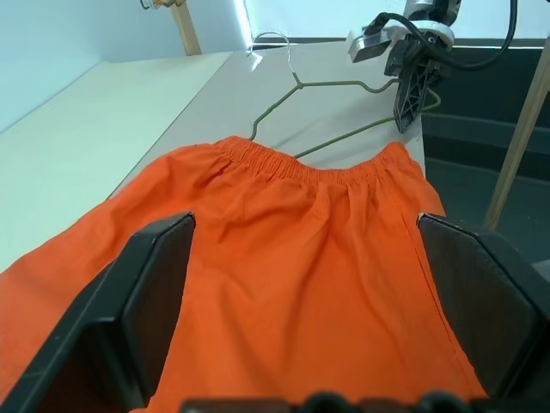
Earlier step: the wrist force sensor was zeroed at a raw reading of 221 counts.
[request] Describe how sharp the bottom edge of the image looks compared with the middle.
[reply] Blurrier than the middle
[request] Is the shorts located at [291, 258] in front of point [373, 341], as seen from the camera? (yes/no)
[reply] no
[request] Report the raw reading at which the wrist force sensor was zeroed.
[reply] The wrist force sensor was zeroed at a raw reading of 221 counts.
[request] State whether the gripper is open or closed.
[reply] The gripper is open, with its two dark fingers wide apart.
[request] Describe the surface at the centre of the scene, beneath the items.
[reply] A pale, flat tabletop
